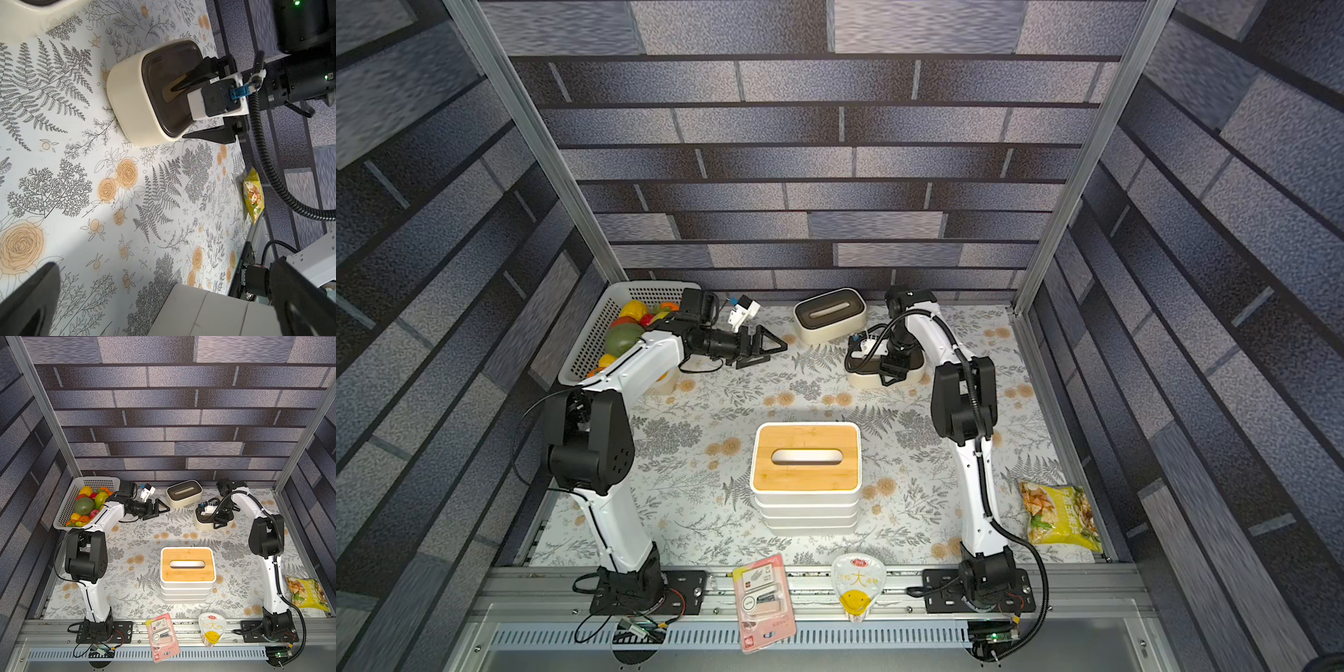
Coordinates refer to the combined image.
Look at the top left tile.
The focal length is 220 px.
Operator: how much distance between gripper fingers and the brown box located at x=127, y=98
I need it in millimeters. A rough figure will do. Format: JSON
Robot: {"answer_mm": 211}
